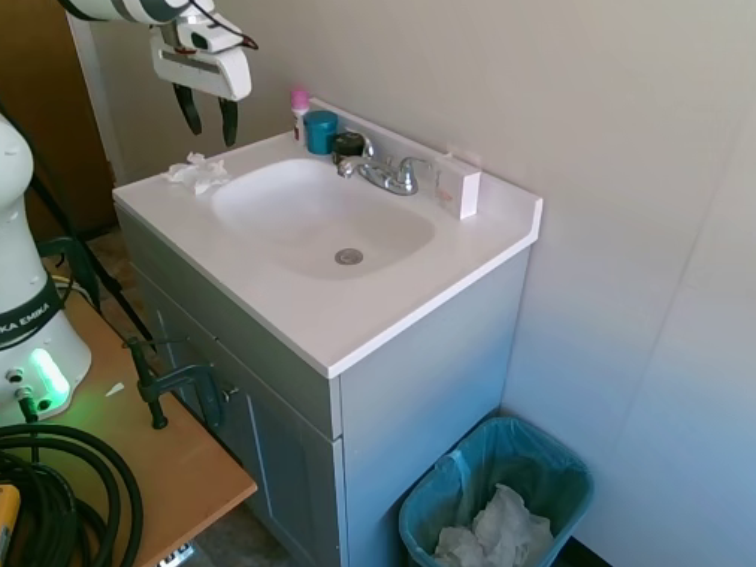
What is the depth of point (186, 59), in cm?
95.4
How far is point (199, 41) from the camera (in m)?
0.888
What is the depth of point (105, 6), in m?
0.800
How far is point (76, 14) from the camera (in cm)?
82.5
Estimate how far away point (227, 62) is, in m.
0.905
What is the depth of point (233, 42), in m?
0.909
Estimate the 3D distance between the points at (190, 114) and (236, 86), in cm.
16.2
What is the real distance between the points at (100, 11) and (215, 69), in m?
0.173
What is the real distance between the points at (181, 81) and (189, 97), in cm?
4.2
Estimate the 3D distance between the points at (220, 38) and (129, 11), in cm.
13.3
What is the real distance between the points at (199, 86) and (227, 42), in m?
0.106
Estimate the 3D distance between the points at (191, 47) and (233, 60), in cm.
6.4
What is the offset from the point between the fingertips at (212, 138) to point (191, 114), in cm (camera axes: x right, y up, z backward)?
-3.5, 4.1, 0.8
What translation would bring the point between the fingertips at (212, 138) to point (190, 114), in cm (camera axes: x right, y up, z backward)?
-3.6, 4.0, 1.0
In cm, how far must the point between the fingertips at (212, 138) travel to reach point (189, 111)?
6.0
